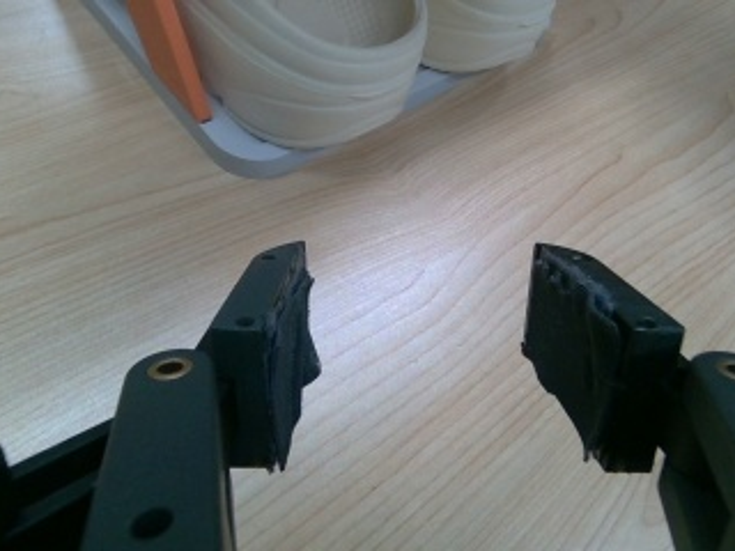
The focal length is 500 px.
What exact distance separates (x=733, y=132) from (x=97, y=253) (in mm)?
384

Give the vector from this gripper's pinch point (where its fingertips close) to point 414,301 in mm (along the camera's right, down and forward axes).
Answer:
(9, 9, 97)

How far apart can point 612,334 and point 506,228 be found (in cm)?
17.1

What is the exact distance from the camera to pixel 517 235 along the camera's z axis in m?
0.240

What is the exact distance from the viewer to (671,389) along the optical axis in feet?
0.238

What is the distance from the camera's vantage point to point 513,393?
7.88 inches

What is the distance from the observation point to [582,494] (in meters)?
0.187

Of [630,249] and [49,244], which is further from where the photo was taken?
[630,249]

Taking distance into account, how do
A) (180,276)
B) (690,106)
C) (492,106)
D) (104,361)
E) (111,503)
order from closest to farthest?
1. (111,503)
2. (104,361)
3. (180,276)
4. (492,106)
5. (690,106)

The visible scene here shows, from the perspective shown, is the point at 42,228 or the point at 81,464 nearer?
the point at 81,464

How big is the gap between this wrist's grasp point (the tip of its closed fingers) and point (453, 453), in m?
0.098

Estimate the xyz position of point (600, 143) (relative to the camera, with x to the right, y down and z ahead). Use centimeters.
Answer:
(13.6, -7.7, 28.8)

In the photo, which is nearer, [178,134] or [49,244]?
[49,244]

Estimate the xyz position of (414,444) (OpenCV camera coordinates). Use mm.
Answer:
(17, 61, 181)

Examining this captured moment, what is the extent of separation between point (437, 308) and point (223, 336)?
0.146 metres

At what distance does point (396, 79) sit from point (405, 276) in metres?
0.080

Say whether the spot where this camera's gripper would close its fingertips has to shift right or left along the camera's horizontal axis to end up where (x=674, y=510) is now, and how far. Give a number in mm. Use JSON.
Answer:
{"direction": "right", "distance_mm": 32}

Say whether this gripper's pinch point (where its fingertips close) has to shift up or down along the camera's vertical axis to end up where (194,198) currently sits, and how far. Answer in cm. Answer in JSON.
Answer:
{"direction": "up", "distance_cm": 3.4}

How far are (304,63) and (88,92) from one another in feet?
0.346

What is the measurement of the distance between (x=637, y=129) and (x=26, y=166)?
1.054 ft

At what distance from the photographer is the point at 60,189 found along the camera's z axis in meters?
0.193

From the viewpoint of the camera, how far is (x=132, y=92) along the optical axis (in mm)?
223

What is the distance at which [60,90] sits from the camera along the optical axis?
21.4cm

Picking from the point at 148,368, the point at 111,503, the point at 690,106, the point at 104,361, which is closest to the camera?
the point at 111,503

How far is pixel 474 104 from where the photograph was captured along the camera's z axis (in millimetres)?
276

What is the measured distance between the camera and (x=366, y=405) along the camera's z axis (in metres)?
0.183

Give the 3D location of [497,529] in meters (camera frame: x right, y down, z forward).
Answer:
(0.046, 0.089, 0.174)
